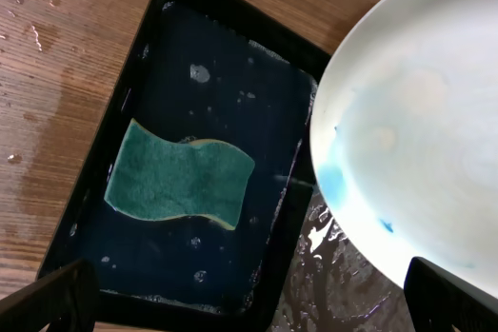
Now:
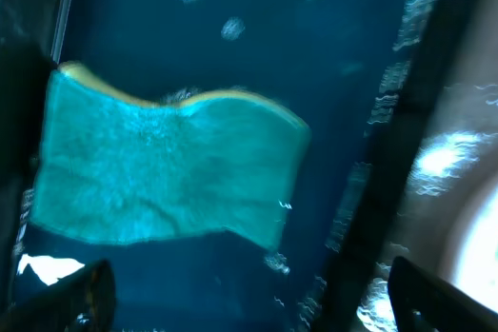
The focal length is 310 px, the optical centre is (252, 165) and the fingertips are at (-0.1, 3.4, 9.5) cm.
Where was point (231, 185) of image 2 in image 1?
[214, 190]
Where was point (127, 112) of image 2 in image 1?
[165, 145]
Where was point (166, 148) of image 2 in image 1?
[185, 165]
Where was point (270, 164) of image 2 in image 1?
[235, 179]
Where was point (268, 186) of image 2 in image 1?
[233, 192]
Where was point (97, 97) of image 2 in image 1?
[149, 136]
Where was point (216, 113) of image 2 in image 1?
[211, 149]
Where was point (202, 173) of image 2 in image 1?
[201, 181]
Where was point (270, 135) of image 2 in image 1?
[236, 163]
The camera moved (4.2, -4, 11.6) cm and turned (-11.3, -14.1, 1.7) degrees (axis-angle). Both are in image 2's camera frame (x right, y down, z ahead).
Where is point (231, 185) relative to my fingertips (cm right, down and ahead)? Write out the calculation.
Same point in image 1: (214, 190)
Lens distortion: small
Without the rotation = (214, 190) rotated by (11.3, 14.1, -1.7) degrees = (291, 128)
Shift in x = 291 - 231 = 60 px
Pixels from centre = 291 - 252 = 39 px
Depth = (focal length * move right - pixels from centre * move ahead) / shift = (310 * 4.2 - 39 * 11.6) / 60 = (1302 - 452.4) / 60 = 849.6 / 60 = 14.2 cm
Right of the camera = (x - centre x) * depth / focal length = (231 - 252) * 14.2 / 310 = -1.0 cm
Down from the camera = (y - centre y) * depth / focal length = (185 - 165) * 14.2 / 310 = 0.9 cm
Offset = (right, down, depth) - fingertips = (-1.0, 0.9, 14.2) - (-0.1, 3.4, 9.5) = (-0.9, -2.5, 4.7) cm
Between the fingers? no
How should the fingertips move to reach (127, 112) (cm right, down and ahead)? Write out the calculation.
Same point in image 1: (165, 145)
Lens distortion: small
Without the rotation = (165, 145) rotated by (11.3, 14.1, -1.7) degrees = (241, 85)
Shift in x = 241 - 127 = 114 px
Pixels from centre = 241 - 252 = -11 px
Depth = (focal length * move right - pixels from centre * move ahead) / shift = (310 * 4.2 - (-11) * 11.6) / 114 = (1302 - (-127.6)) / 114 = 1429.6 / 114 = 12.5 cm
Right of the camera = (x - centre x) * depth / focal length = (127 - 252) * 12.5 / 310 = -5.0 cm
Down from the camera = (y - centre y) * depth / focal length = (112 - 165) * 12.5 / 310 = -2.1 cm
Offset = (right, down, depth) - fingertips = (-5.0, -2.1, 12.5) - (-0.1, 3.4, 9.5) = (-4.9, -5.5, 3.0) cm
Between the fingers? no
